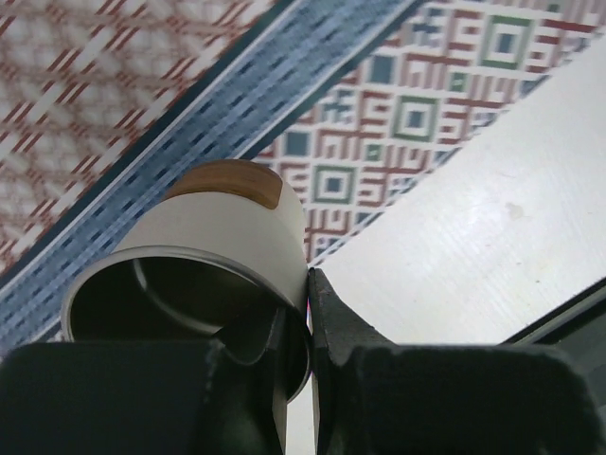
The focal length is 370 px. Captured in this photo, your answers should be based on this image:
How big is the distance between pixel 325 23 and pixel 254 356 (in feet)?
0.58

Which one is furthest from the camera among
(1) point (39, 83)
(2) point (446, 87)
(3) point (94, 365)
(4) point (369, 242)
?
(4) point (369, 242)

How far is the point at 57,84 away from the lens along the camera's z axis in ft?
0.60

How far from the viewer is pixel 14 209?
209mm

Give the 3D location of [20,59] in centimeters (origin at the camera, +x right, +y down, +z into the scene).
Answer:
(-13.6, -8.3, 17.6)

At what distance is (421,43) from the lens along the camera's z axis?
19.8cm

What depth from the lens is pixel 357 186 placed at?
23.3 cm

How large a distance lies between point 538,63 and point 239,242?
0.690ft

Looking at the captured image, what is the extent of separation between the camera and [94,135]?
0.20 m

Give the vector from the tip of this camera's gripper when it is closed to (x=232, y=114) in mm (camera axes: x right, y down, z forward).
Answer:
(-38, -82, 52)

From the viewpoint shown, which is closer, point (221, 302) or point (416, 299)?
point (221, 302)

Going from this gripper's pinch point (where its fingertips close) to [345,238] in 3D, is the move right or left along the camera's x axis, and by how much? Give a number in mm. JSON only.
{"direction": "right", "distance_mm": 28}

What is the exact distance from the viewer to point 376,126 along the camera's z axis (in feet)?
0.71

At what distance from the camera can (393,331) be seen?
0.30 metres

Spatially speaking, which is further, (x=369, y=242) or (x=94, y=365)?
(x=369, y=242)

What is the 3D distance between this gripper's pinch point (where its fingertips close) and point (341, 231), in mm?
103

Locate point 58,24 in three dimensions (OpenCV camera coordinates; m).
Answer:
(-0.115, -0.097, 0.171)

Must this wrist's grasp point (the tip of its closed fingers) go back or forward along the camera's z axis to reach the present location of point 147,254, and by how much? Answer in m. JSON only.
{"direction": "back", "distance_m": 0.050}

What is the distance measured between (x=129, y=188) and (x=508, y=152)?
0.23 m

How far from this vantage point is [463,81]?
0.21 metres

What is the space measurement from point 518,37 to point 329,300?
0.20 metres

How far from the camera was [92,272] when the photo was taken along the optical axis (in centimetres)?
10.0

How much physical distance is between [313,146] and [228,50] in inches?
2.66

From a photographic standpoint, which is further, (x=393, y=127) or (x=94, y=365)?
(x=393, y=127)

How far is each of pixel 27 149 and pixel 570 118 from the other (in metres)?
0.32

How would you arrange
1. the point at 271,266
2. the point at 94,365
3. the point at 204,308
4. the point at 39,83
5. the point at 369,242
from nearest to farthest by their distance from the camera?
the point at 94,365 < the point at 271,266 < the point at 204,308 < the point at 39,83 < the point at 369,242

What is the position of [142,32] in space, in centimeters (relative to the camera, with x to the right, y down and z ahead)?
(-7.9, -9.7, 17.8)
